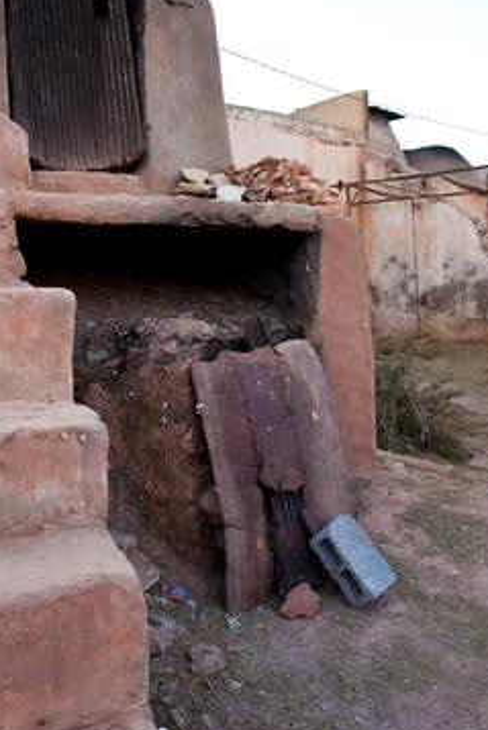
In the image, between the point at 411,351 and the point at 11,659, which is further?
the point at 411,351

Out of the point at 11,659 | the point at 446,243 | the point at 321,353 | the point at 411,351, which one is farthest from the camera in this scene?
the point at 446,243

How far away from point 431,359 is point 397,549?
7.23 metres

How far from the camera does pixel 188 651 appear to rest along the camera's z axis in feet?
7.89

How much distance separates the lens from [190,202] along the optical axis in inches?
123

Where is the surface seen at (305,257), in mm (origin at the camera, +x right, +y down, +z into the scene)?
(330, -587, 3690)

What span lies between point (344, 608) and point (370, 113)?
18.2 m

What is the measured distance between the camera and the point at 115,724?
4.46 ft

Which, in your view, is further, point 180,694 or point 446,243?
point 446,243

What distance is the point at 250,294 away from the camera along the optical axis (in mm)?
4048

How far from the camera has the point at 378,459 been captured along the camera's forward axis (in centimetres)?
426

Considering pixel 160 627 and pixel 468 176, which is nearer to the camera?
pixel 160 627

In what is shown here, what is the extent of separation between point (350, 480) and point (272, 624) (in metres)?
1.23

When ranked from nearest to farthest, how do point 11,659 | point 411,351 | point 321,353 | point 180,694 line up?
point 11,659
point 180,694
point 321,353
point 411,351

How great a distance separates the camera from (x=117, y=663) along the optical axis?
1373 millimetres

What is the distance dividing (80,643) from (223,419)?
156cm

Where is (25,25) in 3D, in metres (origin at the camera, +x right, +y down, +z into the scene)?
(-1.50, -2.33, 4.42)

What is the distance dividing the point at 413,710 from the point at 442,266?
1035cm

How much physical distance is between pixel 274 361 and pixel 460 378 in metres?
5.89

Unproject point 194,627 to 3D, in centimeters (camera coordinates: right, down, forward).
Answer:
(-18, 93, 256)

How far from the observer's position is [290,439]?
2974 mm

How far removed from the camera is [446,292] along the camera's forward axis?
1178 centimetres

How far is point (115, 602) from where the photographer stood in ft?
4.44
